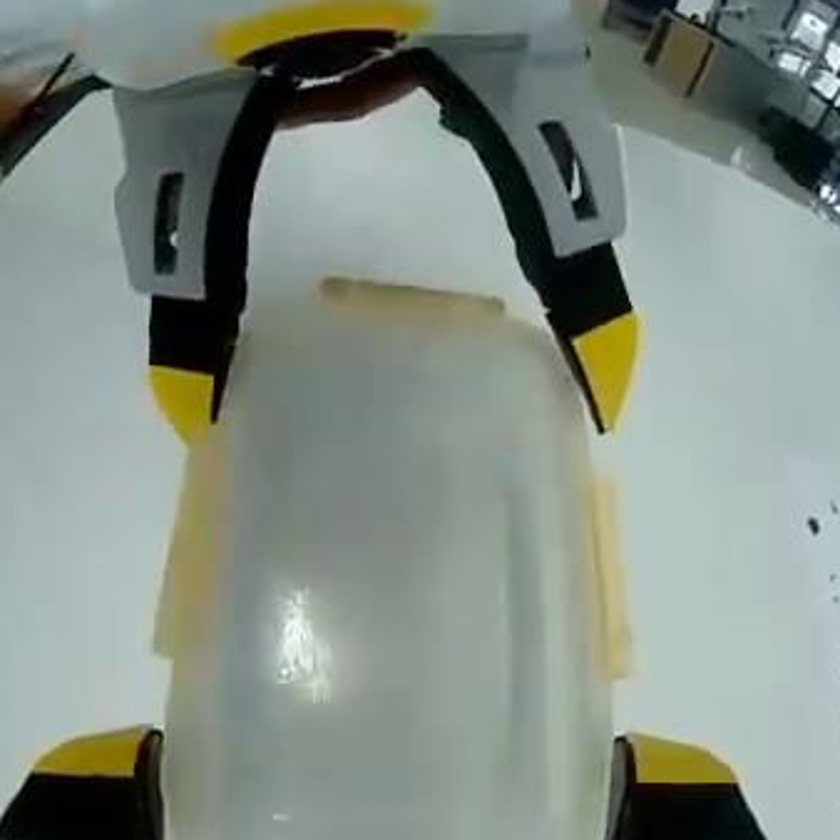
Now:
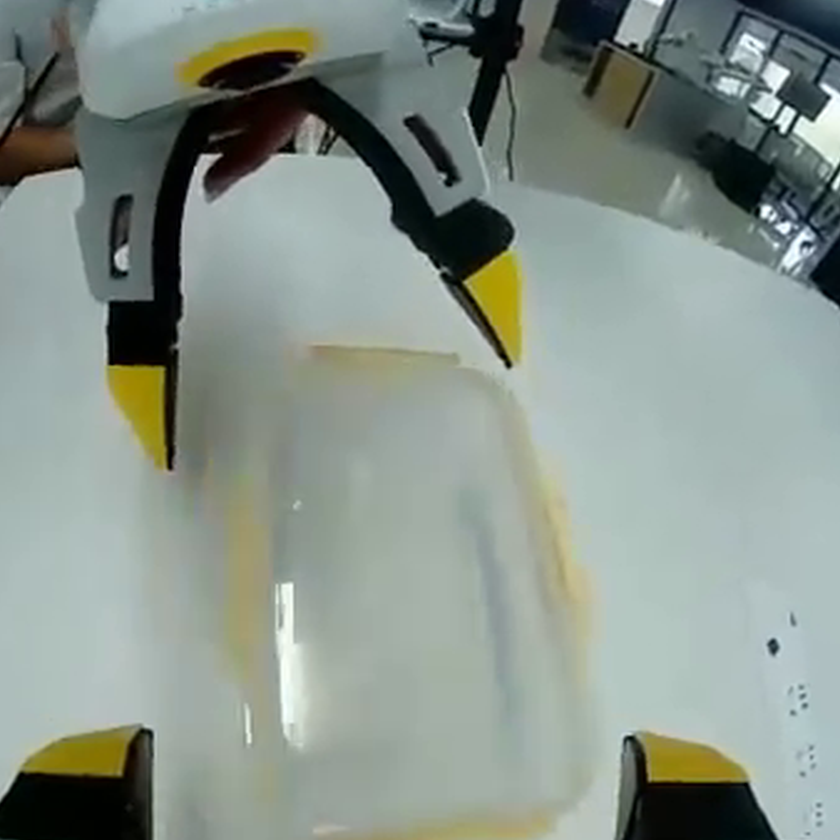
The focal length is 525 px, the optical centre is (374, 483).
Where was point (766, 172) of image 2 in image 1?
[827, 151]
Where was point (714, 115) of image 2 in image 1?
[775, 90]
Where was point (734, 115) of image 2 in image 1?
[795, 92]
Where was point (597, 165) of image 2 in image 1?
[657, 130]
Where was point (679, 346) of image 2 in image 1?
[717, 250]
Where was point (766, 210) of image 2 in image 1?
[826, 189]
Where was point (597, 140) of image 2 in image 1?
[659, 106]
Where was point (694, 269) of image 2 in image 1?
[737, 196]
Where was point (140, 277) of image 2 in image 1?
moved
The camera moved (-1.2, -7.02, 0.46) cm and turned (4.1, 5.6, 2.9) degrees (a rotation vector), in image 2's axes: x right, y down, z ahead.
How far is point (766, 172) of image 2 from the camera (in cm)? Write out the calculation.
Match in image 1: (827, 151)
Lens distortion: too large to triangulate
Depth ≈ 266.1 cm
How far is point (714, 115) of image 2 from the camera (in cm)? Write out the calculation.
Match in image 1: (775, 90)
Lens distortion: too large to triangulate
Depth ≈ 278.8 cm
